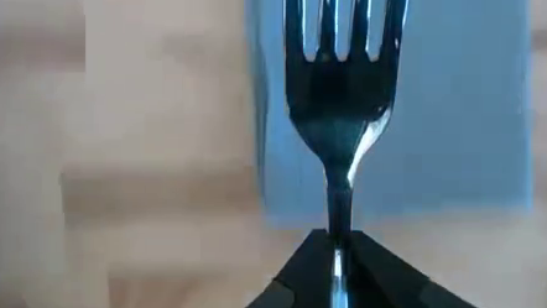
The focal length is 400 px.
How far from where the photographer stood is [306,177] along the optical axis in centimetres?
18.0

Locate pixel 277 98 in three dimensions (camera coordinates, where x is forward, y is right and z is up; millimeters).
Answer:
(180, 2, 24)

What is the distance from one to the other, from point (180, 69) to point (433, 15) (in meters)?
0.12

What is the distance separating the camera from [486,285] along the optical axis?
17.8 cm

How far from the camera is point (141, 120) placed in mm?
184

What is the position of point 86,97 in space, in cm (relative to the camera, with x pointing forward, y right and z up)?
(18.5, -8.2, 2.5)

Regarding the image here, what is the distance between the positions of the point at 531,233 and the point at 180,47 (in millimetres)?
182

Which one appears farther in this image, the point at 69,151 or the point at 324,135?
the point at 69,151

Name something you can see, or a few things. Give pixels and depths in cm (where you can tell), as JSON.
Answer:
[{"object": "fork", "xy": [340, 68]}, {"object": "napkin", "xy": [452, 93], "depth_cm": 17.7}]

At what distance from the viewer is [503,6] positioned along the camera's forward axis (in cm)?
17.6

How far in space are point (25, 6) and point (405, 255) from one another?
20.1cm

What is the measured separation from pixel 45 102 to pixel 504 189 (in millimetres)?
211

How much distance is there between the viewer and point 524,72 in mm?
176

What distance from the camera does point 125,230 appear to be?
18.5 cm

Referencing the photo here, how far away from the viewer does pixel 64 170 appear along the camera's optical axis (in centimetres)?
18.6

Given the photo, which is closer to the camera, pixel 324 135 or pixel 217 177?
pixel 324 135

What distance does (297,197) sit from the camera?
180 mm
